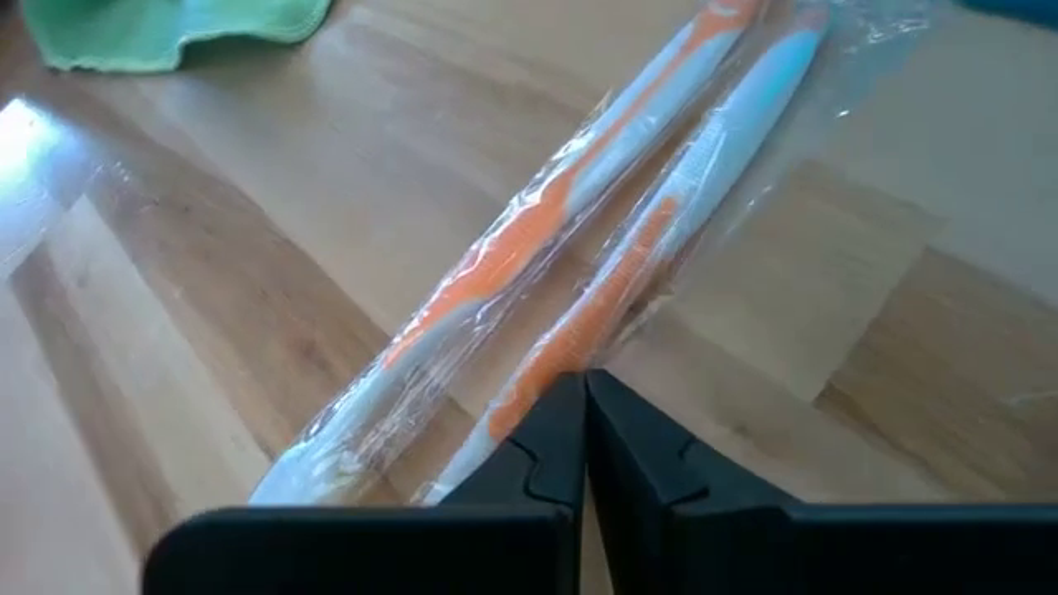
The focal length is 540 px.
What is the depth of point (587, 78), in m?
0.143
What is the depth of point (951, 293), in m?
0.097
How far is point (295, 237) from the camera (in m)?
0.160
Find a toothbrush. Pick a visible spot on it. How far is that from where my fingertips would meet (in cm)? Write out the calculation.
Where the fingertips would meet: pixel (592, 388), depth: about 10.9 cm
Toothbrush: pixel (678, 209), depth: about 12.0 cm
Ahead = object depth - fingertip depth = 12.0 - 10.9 = 1.1 cm
Right of the fingertips: about 2.0 cm
Down from the fingertips: about -3.8 cm
Distance = sqrt(ahead^2 + right^2 + down^2) = sqrt(1.1^2 + 2.0^2 + (-3.8)^2) = 4.4 cm
